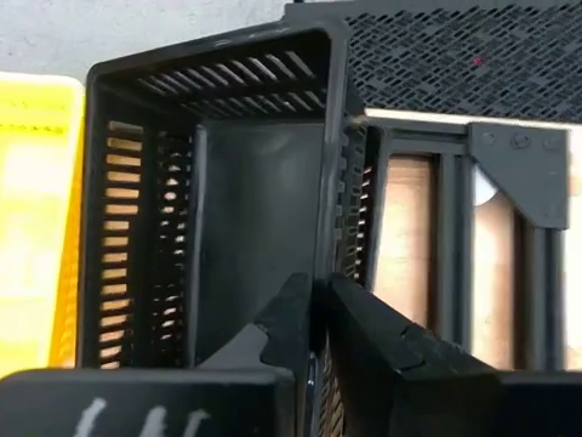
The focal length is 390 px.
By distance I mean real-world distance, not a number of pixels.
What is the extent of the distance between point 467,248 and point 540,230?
0.044 m

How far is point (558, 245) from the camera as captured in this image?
0.228m

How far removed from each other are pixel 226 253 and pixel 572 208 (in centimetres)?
20.9

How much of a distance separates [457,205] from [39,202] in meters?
0.246

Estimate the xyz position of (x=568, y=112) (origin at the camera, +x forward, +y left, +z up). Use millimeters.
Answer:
(531, -365, 140)

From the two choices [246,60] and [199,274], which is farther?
[199,274]

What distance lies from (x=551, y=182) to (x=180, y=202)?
206 mm

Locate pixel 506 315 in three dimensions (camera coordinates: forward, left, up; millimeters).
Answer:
(239, -129, -58)

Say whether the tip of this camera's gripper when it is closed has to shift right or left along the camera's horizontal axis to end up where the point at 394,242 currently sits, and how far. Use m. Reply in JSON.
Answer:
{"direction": "right", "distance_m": 0.055}

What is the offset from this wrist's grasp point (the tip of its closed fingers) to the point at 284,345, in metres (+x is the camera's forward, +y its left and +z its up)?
(-0.045, 0.008, -0.001)

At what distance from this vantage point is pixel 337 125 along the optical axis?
10.3 centimetres

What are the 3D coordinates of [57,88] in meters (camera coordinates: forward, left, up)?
(0.180, 0.110, 0.061)

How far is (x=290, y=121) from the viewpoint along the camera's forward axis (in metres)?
0.169

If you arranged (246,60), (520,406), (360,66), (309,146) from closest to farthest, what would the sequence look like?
(520,406)
(246,60)
(309,146)
(360,66)

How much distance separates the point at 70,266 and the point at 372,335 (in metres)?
0.162

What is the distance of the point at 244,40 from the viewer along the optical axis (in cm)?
12.0

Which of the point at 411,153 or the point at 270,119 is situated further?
the point at 411,153

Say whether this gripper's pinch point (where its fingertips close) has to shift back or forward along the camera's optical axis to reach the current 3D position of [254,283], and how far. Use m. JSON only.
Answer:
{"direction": "forward", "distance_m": 0.065}

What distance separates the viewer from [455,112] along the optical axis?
1.708 feet

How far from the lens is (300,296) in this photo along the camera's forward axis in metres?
0.087

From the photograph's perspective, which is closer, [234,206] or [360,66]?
[234,206]

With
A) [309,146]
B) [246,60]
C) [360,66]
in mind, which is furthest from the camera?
[360,66]

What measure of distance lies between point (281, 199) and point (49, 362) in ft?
0.417

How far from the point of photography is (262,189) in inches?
6.86

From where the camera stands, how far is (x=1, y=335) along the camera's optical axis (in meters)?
0.220

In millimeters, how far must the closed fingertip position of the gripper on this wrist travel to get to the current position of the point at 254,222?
72

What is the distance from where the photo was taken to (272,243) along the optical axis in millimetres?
171
